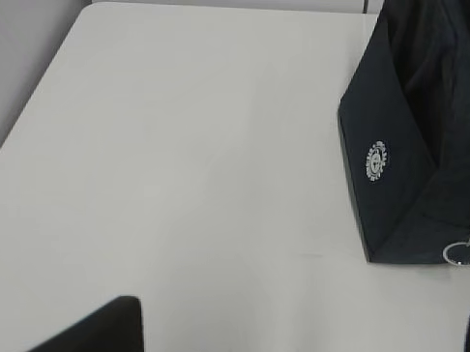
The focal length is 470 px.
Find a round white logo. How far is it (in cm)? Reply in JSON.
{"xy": [377, 155], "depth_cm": 40.7}
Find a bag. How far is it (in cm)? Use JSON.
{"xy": [450, 113], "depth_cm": 30.6}
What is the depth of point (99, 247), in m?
0.427
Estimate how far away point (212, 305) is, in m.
0.398
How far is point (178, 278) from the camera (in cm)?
41.2
